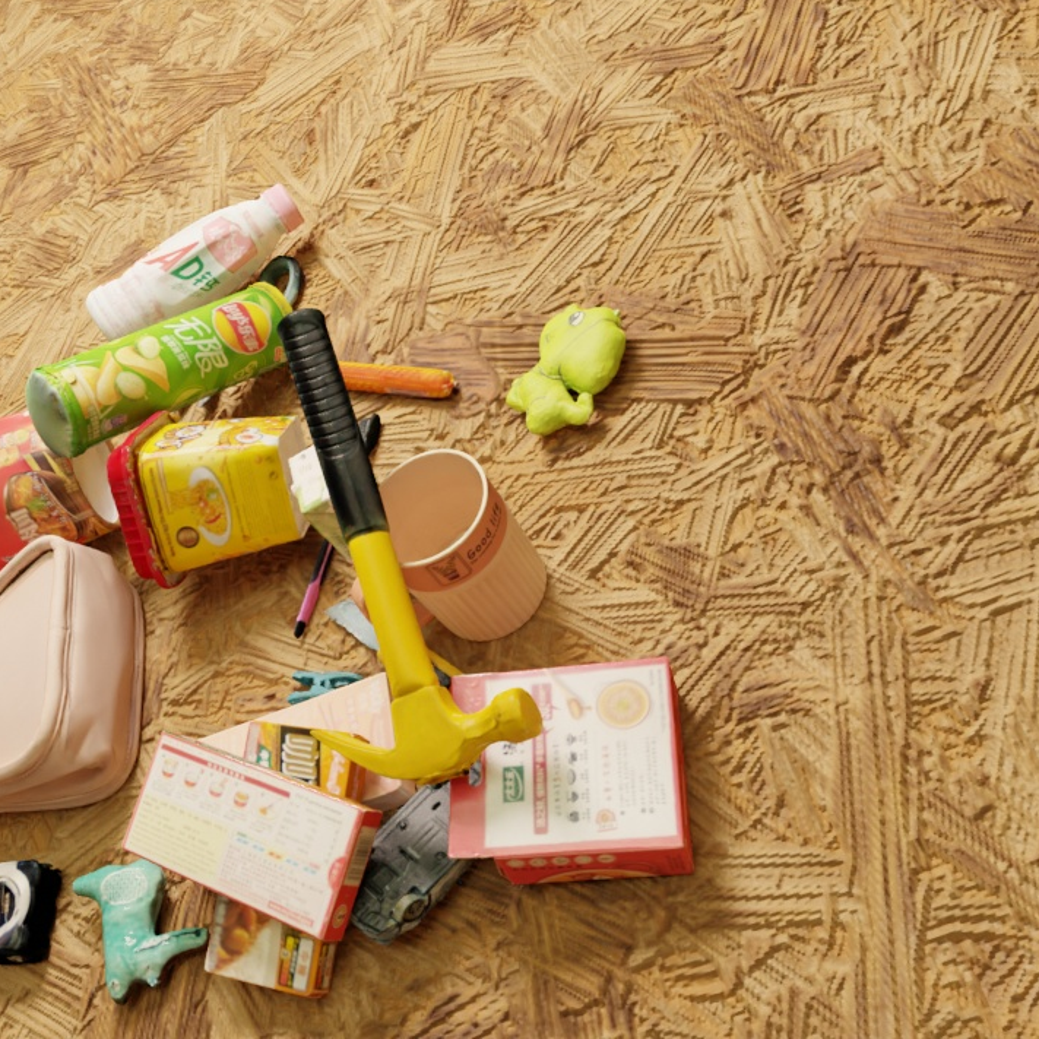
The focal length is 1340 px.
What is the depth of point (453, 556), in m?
0.81
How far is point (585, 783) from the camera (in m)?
0.73
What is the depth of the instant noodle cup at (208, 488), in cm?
97.1
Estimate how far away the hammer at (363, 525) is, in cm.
78.8
